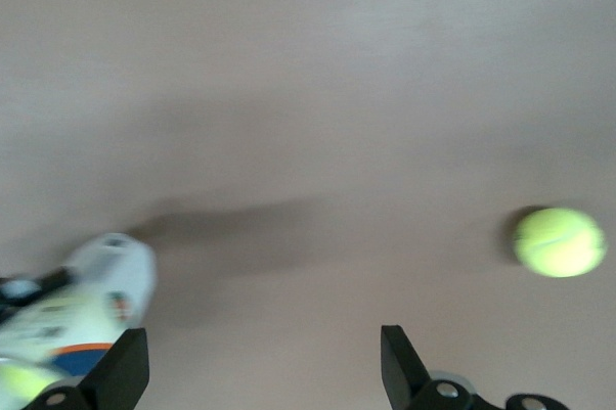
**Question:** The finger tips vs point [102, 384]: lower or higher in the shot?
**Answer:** The finger tips are higher in the shot.

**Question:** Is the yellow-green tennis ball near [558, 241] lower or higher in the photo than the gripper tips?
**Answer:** The yellow-green tennis ball near [558, 241] is higher in the photo.

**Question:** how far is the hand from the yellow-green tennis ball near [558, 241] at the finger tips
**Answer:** My estimate: 33.6 centimetres.

